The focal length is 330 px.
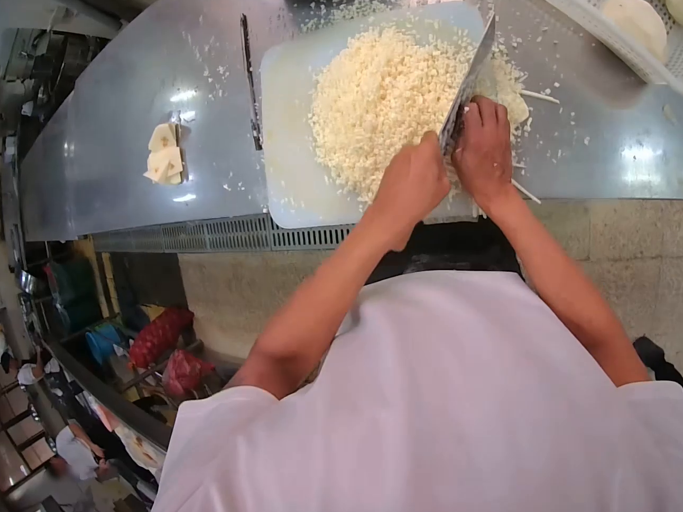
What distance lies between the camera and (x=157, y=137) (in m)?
0.65

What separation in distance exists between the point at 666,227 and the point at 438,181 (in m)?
1.45

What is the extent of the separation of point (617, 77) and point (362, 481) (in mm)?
605

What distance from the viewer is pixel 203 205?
702 mm

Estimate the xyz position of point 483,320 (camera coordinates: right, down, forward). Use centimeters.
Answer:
(13.9, 6.6, 29.7)

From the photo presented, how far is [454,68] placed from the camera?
389 mm

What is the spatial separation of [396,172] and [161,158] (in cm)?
61.0

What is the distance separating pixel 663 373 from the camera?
90.5cm

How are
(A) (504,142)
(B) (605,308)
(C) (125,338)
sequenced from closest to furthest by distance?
(B) (605,308)
(A) (504,142)
(C) (125,338)

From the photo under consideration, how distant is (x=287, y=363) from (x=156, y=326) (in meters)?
2.21

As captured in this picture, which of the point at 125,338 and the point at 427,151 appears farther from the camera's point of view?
the point at 125,338

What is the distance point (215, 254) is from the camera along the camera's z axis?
1867mm

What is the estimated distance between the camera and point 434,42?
1.285 feet

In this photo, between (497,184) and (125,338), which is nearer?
(497,184)

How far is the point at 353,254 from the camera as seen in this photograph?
1.160 feet

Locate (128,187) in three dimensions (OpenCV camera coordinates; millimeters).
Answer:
(-666, -196, 825)

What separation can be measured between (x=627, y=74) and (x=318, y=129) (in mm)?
526

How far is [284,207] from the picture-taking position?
0.56m

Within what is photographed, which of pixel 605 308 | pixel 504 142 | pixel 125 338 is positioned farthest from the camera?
pixel 125 338

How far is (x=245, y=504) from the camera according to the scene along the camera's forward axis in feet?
0.47

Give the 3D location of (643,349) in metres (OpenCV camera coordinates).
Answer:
(1.510, 0.516, 1.068)

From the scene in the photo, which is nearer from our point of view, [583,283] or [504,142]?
[583,283]

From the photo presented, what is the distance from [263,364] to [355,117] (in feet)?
1.11
